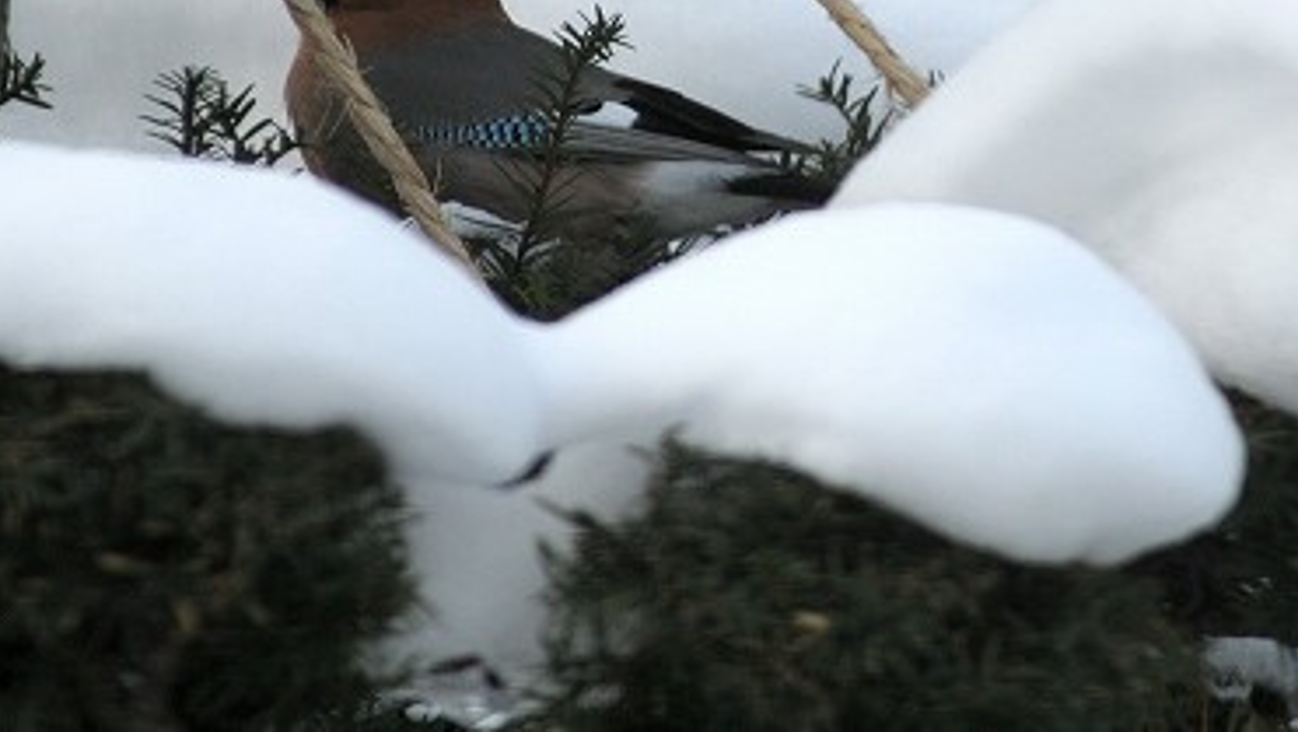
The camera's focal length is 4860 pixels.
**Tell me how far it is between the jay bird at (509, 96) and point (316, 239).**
0.73 m

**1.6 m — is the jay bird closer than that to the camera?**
No

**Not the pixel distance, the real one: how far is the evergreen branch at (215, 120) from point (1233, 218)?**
0.60 m

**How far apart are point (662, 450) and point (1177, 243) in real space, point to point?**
0.26 m

